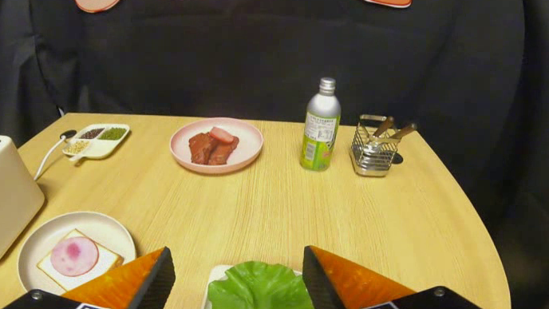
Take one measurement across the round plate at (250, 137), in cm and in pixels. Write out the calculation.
Real size ≈ 20.6 cm
Opposite edges: (170, 145), (262, 145)
Size in pixels = 262 - 170 = 92 px
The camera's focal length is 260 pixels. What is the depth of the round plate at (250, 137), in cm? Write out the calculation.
Depth = focal length · real size / size in pixels = 260 · 20.6 / 92 = 58.2 cm
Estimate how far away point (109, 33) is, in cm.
74.2
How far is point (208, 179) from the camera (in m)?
0.491
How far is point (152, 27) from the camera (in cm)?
69.7
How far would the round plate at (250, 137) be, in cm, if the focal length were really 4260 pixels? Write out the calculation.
Depth = focal length · real size / size in pixels = 4260 · 20.6 / 92 = 953.9 cm
